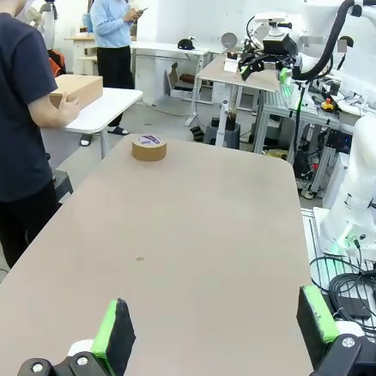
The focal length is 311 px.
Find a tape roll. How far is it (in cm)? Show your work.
Pixel: (149, 149)
Opposite edges: (131, 148), (166, 148)
Size in the image = 166 - 131 = 35 px
Real size ≈ 10.8 cm
Distance from the camera = focal length · real size / size in the image = 311 · 10.8 / 35 = 96.0 cm
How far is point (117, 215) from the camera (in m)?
0.714
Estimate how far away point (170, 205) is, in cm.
76.4
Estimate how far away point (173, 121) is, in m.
3.761
